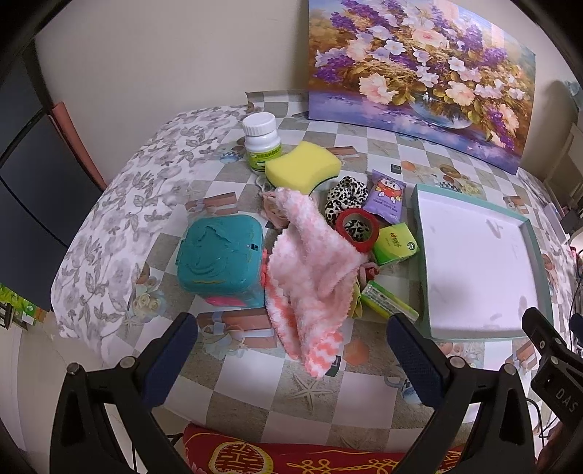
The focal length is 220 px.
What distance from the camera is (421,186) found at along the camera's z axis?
296 millimetres

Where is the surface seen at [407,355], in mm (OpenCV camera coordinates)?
(52, 47, 81)

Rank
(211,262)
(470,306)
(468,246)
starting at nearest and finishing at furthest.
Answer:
(211,262) < (470,306) < (468,246)

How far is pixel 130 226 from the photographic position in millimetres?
348

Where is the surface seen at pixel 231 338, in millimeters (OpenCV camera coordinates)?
(-68, 103, 240)

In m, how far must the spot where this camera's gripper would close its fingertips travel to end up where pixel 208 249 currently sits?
0.108

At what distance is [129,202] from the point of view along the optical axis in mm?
386

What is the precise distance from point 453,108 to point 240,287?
561mm

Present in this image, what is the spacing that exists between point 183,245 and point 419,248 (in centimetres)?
28.1

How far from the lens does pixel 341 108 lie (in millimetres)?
424

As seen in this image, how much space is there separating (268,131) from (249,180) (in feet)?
0.324

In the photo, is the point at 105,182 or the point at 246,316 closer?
the point at 246,316

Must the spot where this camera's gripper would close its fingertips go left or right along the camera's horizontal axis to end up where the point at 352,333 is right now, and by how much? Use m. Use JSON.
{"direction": "right", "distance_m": 0.071}

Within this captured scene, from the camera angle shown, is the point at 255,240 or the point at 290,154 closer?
the point at 255,240

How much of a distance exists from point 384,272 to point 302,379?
16.3 cm

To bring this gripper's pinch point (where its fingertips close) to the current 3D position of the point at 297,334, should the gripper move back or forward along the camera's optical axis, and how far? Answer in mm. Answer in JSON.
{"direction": "forward", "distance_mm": 93}

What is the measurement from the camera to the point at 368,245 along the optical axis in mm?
246

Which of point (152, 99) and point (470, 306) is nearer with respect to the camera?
point (470, 306)

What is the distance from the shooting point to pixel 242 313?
255mm

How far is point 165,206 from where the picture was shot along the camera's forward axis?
362 millimetres

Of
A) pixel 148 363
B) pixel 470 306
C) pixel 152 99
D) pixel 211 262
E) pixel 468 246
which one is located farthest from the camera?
pixel 152 99

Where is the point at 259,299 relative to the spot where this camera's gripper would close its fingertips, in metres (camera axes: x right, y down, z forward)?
(-0.033, 0.019, 0.109)

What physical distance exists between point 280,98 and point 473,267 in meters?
0.565

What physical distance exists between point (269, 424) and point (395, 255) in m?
0.244

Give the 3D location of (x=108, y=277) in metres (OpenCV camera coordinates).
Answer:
(-0.323, 0.048, 0.296)

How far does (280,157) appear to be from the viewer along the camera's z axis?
0.971 feet

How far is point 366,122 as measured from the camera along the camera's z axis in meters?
0.429
